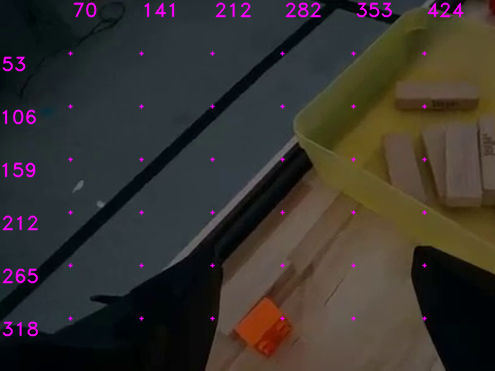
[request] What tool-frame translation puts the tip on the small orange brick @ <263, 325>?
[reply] Left 2.8 cm, down 12.4 cm and forward 13.2 cm.
